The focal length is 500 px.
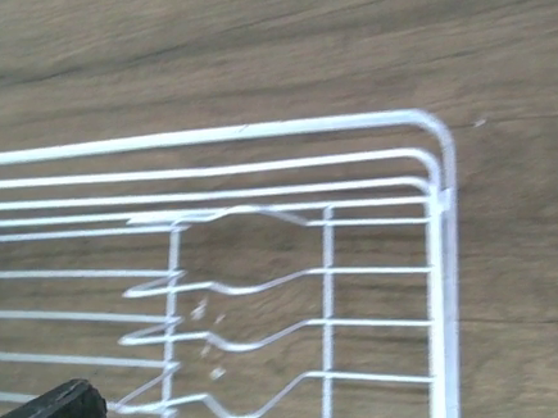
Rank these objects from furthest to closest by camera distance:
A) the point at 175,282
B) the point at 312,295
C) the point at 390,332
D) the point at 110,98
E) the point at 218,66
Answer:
the point at 110,98 > the point at 218,66 > the point at 175,282 > the point at 312,295 > the point at 390,332

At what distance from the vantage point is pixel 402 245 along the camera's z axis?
31.1cm

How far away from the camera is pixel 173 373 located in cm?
35.3

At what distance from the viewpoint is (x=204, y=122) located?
387mm

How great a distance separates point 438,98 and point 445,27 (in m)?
0.050

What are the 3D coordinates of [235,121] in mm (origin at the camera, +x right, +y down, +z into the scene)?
(-31, -64, 377)

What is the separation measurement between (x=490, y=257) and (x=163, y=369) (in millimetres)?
234

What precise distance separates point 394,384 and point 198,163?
209 millimetres

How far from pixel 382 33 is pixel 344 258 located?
158mm

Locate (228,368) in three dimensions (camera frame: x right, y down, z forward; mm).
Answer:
(-33, 108, 338)

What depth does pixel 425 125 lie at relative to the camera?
321mm

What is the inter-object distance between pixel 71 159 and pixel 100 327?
14.1 centimetres

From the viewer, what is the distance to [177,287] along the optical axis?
0.362 meters

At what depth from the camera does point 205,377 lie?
343mm

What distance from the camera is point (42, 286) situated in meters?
0.412

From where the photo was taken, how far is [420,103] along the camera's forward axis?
326mm

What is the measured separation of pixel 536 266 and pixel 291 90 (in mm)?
203

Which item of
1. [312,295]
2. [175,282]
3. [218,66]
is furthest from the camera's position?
[218,66]

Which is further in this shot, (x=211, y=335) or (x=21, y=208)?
(x=21, y=208)

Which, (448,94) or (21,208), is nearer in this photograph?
(448,94)

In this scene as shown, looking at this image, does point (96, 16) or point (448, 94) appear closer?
point (448, 94)

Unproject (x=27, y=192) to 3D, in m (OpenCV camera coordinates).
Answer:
(-0.208, -0.013, 0.438)

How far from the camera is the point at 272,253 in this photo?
1.127 feet
